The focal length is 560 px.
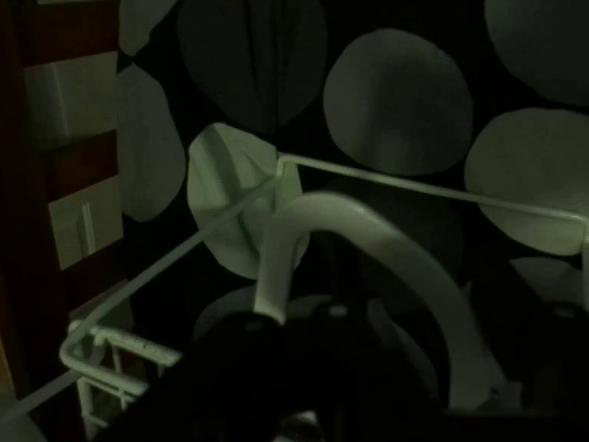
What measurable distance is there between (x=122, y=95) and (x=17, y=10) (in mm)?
86

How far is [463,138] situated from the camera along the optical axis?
322 mm

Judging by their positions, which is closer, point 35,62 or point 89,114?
point 35,62

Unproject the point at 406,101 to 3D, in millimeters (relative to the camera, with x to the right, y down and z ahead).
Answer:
(66, -71, 330)

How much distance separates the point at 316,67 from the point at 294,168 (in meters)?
0.072

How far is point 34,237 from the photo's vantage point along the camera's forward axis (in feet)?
1.284

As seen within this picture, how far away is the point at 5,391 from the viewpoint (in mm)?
297

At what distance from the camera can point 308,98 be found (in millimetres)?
355

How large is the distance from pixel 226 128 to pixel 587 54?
0.221m

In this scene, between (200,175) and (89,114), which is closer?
(200,175)

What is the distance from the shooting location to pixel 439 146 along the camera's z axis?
0.331m

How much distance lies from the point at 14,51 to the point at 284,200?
0.193 meters

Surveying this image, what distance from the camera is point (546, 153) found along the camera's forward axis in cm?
30.1

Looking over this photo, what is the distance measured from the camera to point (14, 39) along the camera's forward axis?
0.352 m

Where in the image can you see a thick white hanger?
(394, 250)

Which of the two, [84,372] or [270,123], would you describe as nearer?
[84,372]

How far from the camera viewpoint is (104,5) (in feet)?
1.379

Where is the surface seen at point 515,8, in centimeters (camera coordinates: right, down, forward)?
(11.5, -11.1, 28.9)
